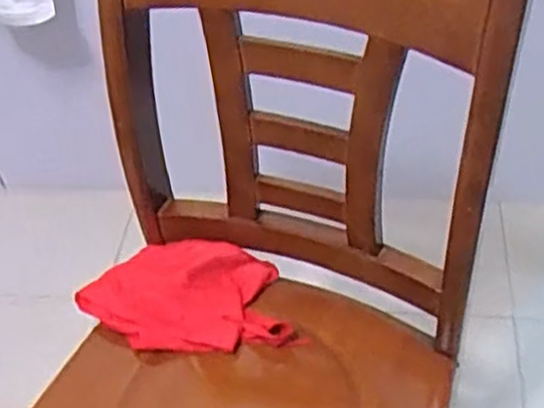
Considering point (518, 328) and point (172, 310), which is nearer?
point (172, 310)

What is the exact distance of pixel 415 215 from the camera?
115.6 cm

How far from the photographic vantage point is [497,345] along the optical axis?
1.362 m

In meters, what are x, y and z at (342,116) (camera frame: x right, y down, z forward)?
(0.068, -0.085, 0.735)

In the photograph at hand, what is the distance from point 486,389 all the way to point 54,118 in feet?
3.428

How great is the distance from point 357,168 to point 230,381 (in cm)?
30.3

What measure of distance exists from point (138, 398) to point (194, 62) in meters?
0.384

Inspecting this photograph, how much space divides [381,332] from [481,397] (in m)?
0.476

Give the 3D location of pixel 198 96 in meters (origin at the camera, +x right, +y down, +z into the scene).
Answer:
(-0.079, -0.117, 0.827)

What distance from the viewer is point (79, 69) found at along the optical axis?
4.982 ft

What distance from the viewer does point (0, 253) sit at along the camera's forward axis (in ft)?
6.122

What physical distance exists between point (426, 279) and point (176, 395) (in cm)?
31.7

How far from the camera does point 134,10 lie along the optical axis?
73.7 cm

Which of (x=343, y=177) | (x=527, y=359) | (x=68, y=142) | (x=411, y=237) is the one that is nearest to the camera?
(x=343, y=177)

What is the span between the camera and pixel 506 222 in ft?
4.931

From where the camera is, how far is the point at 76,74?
5.029ft

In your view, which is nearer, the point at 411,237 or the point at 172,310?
the point at 172,310

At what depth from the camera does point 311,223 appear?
86.4 centimetres

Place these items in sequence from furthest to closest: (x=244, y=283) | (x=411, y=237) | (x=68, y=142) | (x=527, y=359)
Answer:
1. (x=68, y=142)
2. (x=527, y=359)
3. (x=411, y=237)
4. (x=244, y=283)

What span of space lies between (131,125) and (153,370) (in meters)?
0.287

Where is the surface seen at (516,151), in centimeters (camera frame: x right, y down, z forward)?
(47.2, -10.1, 145.2)

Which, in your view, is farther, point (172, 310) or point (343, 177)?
point (172, 310)

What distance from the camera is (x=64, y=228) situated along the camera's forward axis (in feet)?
6.077
